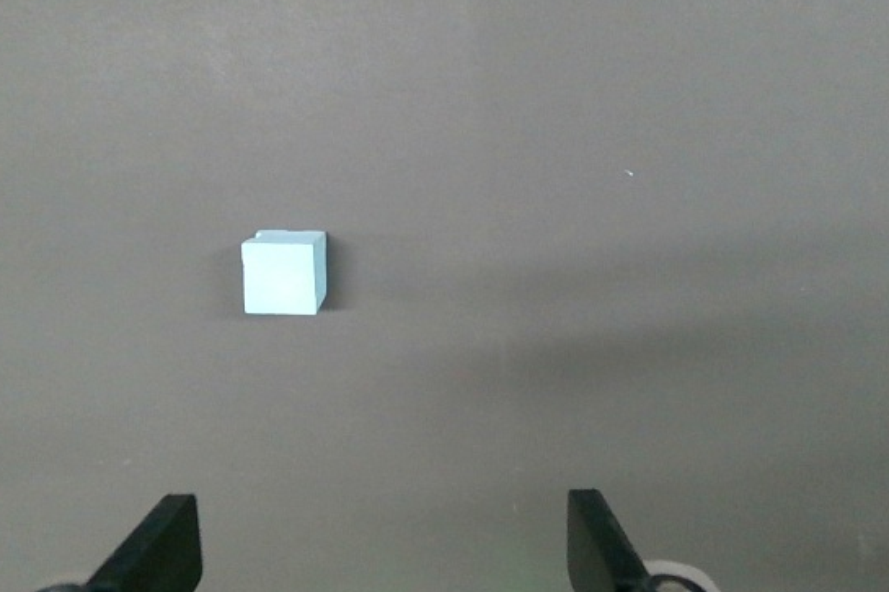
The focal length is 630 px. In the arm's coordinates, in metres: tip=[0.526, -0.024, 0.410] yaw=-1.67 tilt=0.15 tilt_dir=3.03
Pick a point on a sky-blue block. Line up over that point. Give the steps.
Sky-blue block: at (284, 261)
Going straight down, the gripper lands at: (415, 254)
Gap right in the image ≈ -0.102 m
Gap up in the image ≈ 0.007 m
Image right, in the arm's axes = (cos(yaw), sin(yaw)) = (cos(-1.67), sin(-1.67)) = (-0.099, -0.995)
Image up, in the arm's axes = (-sin(yaw), cos(yaw)) = (0.995, -0.099)
Move = gap right × image right + gap up × image up = -0.102 × (-0.099, -0.995) + 0.007 × (0.995, -0.099) = (0.017, 0.101) m
Target = tip + move = (0.526, -0.024) + (0.017, 0.101) = (0.543, 0.077) m
Distance to move = √(0.017² + 0.101²) = 0.102 m
Lined up already (within 0.02 m)? 0.102 ≥ 0.02, so no
